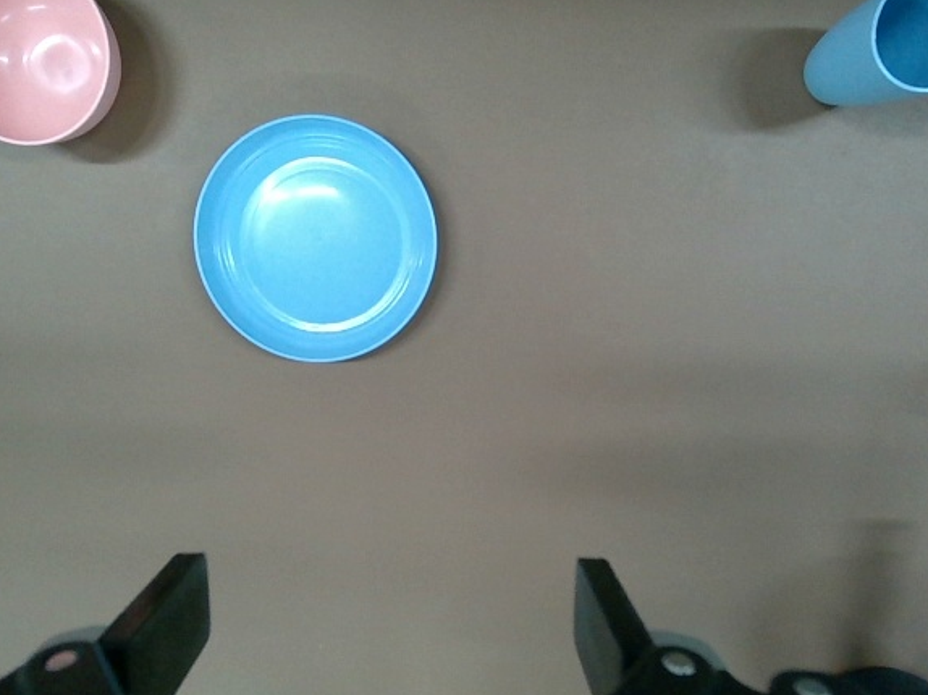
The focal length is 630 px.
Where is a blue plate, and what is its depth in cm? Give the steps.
Position in the image: (314, 220)
Edge pixels: (315, 115), (315, 361)
Apparent span = 361 − 115 = 246 px
Real span ≈ 20.0 cm
Depth = focal length × real span / apparent span = 630 × 20.0 / 246 = 51.2 cm
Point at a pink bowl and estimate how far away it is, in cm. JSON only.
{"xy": [23, 50], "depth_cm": 49.6}
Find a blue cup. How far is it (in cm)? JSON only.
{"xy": [878, 67], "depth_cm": 40.8}
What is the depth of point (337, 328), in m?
0.54
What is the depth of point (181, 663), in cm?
13.4
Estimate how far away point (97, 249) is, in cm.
53.9
